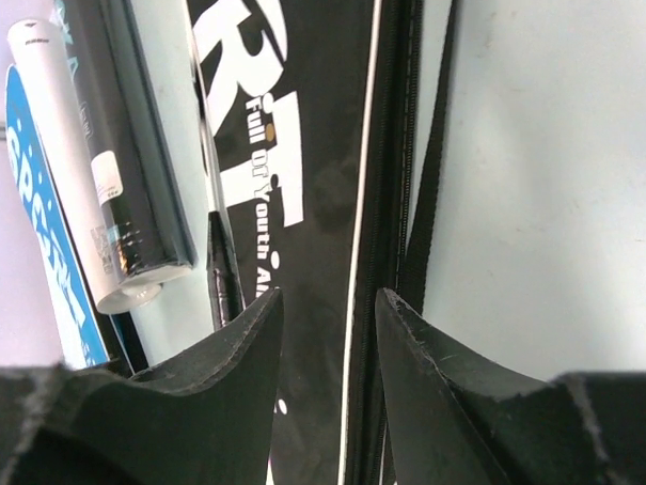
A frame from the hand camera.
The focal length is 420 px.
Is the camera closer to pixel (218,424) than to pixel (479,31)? yes
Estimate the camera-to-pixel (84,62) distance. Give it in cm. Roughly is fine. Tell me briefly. Somewhere near 40 centimeters.
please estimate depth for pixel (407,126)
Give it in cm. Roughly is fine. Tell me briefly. 22 centimeters, roughly.
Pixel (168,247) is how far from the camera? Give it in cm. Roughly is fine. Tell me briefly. 38 centimeters.
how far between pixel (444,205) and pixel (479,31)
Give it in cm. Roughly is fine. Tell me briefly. Estimated: 9 centimeters.
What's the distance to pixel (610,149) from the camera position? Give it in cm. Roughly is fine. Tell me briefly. Depth: 17 centimeters.
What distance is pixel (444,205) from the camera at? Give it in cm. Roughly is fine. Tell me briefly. Maybe 22 centimeters.
